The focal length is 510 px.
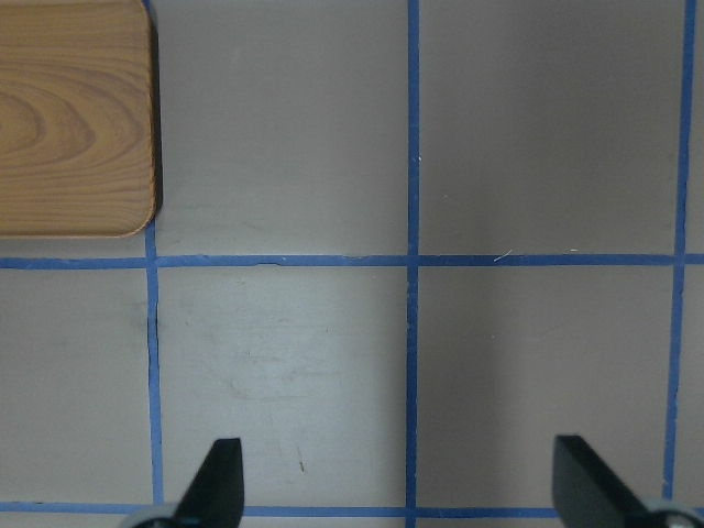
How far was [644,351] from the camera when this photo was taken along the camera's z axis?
1.530ft

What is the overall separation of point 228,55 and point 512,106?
25.8 centimetres

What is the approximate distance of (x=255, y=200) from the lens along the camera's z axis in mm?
464

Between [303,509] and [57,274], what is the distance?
319 millimetres

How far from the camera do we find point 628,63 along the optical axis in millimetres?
448

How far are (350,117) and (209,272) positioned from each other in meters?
0.19

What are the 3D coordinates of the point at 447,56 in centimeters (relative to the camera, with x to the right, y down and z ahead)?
(8.0, -18.3, 45.2)

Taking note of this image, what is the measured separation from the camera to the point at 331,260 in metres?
0.47

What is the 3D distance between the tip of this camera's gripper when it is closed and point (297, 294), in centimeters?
31.8

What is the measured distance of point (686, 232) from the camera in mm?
458

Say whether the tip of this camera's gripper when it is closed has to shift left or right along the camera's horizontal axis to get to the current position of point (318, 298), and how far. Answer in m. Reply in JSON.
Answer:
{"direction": "left", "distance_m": 0.047}

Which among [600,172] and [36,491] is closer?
[600,172]

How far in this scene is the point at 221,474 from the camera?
0.412 feet

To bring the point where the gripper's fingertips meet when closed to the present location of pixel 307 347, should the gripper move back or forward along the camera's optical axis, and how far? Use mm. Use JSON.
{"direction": "forward", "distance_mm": 312}

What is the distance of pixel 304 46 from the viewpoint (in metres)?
0.45

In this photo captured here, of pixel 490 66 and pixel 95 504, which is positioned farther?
pixel 95 504

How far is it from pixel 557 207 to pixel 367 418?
0.26 m

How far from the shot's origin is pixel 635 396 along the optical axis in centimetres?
46.9

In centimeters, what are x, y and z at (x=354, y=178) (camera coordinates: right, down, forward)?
(-0.2, -7.6, 46.1)

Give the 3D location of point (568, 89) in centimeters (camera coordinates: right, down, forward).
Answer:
(18.8, -15.4, 45.1)

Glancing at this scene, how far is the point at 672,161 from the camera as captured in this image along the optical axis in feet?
1.49

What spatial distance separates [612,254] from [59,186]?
0.51 metres

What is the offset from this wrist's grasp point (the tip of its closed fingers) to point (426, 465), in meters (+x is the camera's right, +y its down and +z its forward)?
(0.053, 0.132, 0.318)

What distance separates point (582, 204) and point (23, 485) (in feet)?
1.94
